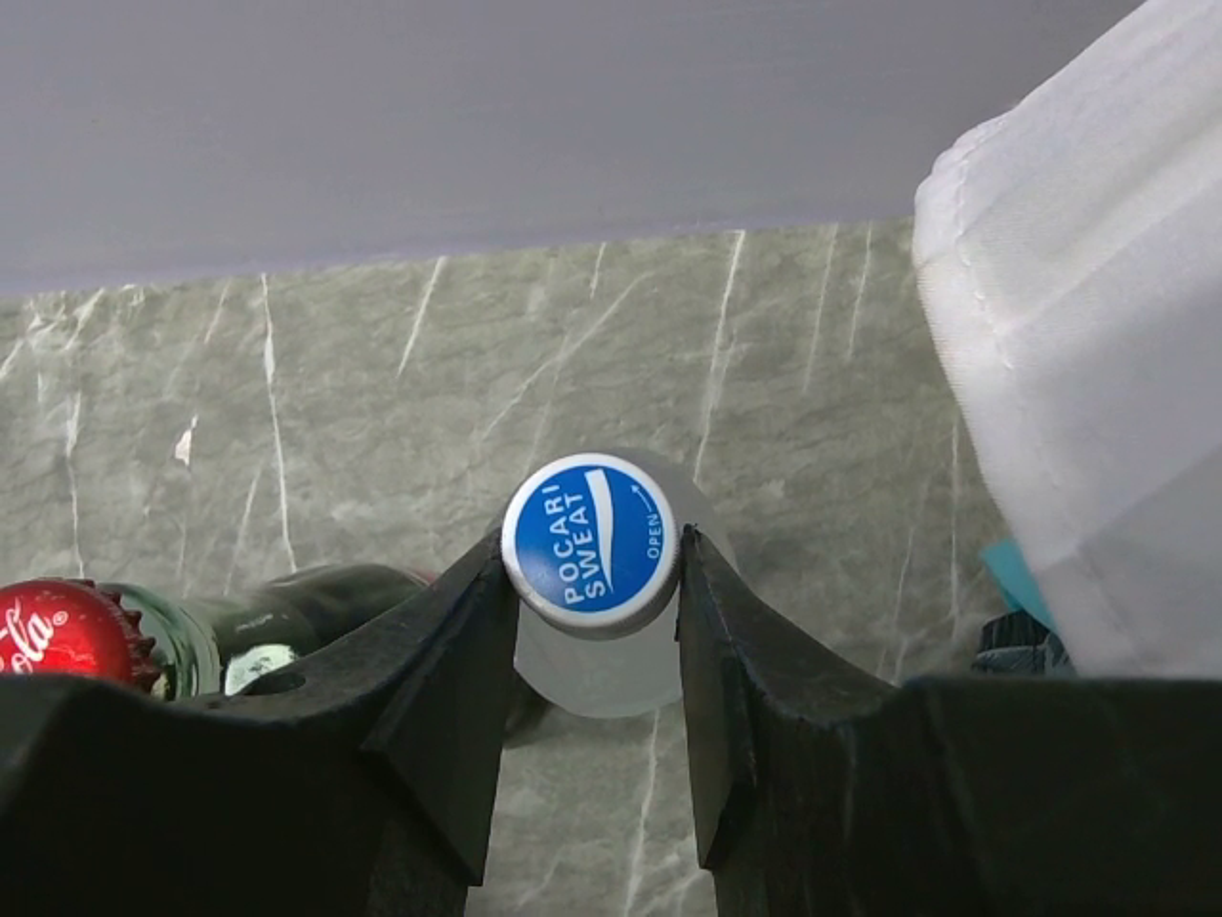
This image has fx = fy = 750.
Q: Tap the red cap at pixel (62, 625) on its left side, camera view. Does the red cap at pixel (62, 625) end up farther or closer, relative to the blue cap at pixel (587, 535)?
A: Closer.
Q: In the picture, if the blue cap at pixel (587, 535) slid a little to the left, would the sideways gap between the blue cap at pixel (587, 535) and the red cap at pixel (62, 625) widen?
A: No.
